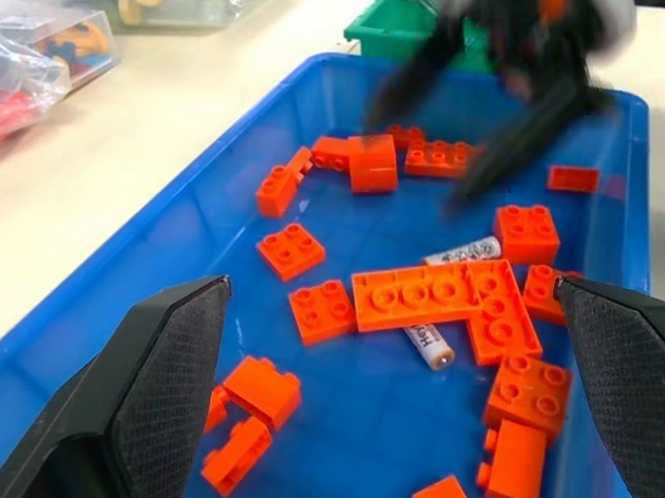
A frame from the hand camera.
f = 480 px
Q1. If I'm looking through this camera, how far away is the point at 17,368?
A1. It's about 189 mm away.

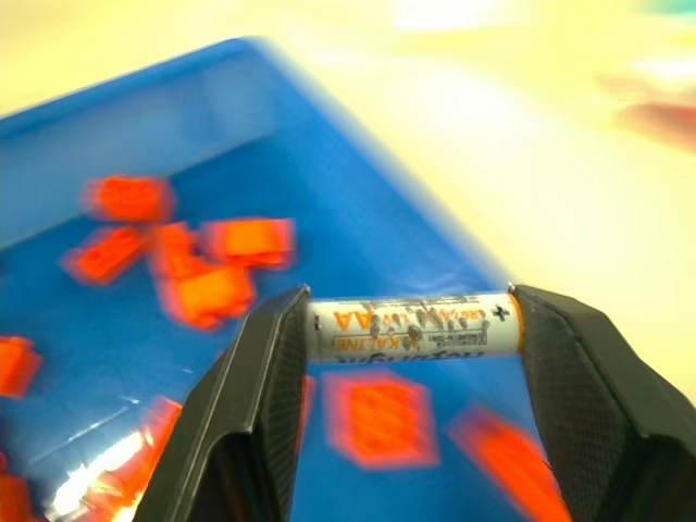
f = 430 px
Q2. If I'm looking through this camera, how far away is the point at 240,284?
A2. It's about 214 mm away.

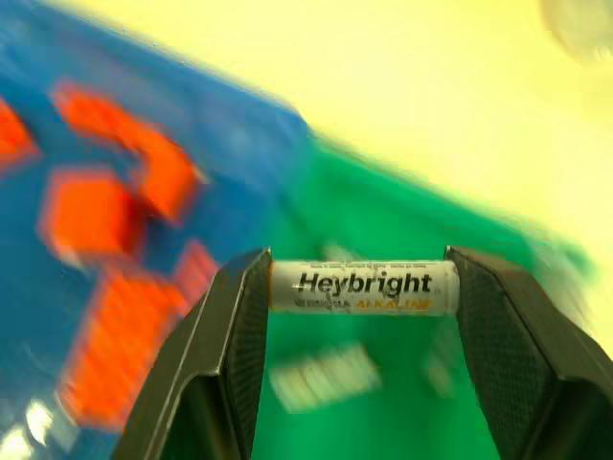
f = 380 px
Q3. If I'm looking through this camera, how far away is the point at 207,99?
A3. It's about 190 mm away.

